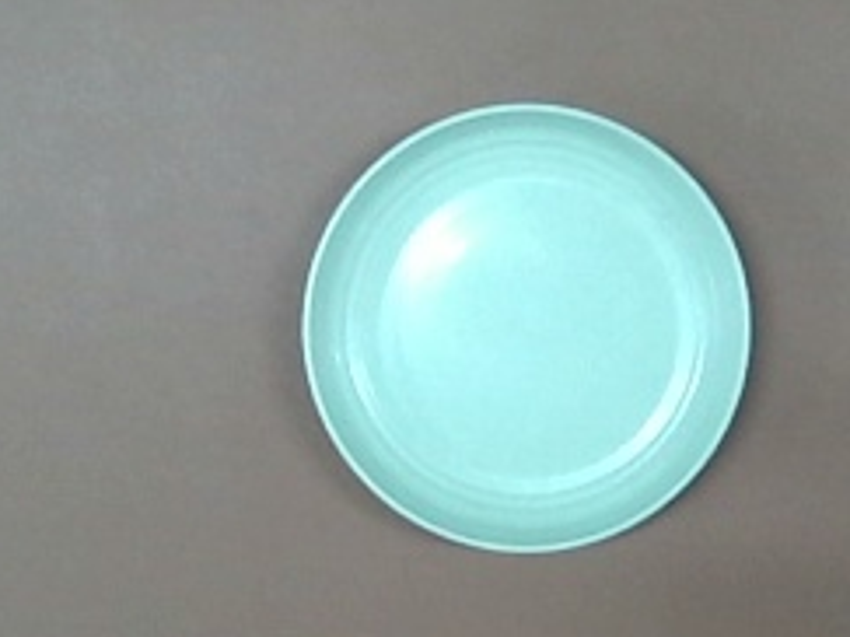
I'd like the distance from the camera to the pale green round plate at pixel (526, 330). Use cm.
The pale green round plate at pixel (526, 330) sits about 62.4 cm away.
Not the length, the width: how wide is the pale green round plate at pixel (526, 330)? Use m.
The pale green round plate at pixel (526, 330): about 0.201 m.
